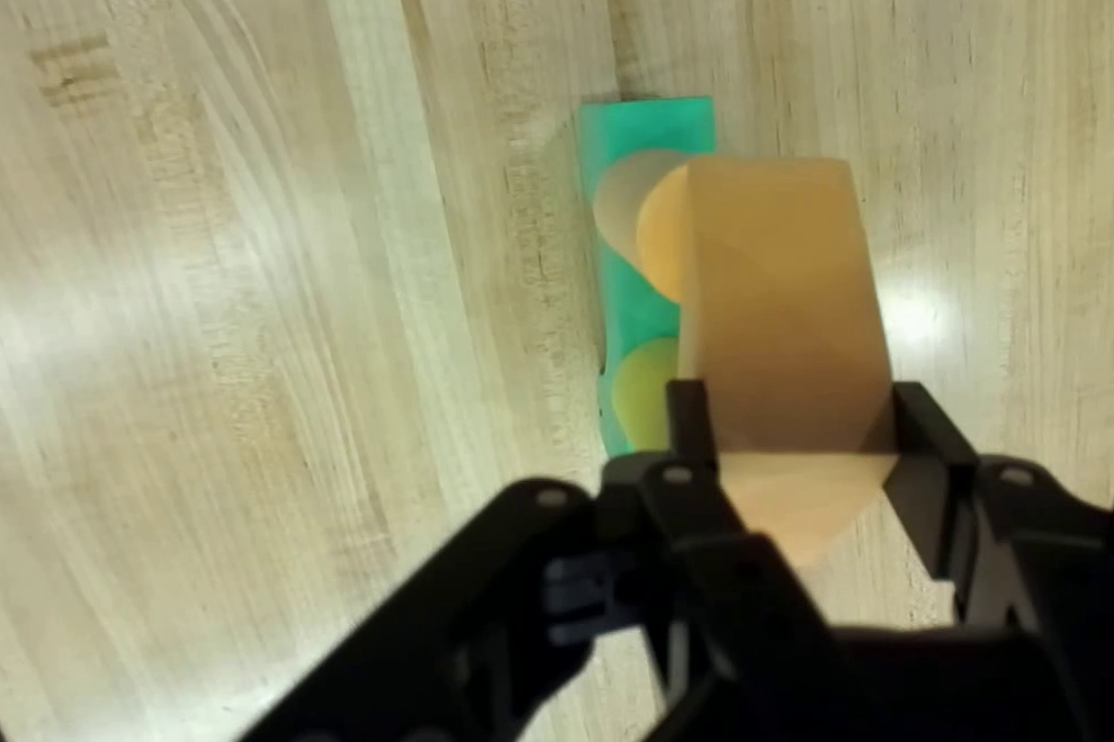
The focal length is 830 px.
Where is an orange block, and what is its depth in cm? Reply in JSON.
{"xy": [789, 333], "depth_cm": 17.1}
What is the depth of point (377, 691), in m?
0.083
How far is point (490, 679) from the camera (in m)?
0.096
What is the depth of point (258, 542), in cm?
36.4
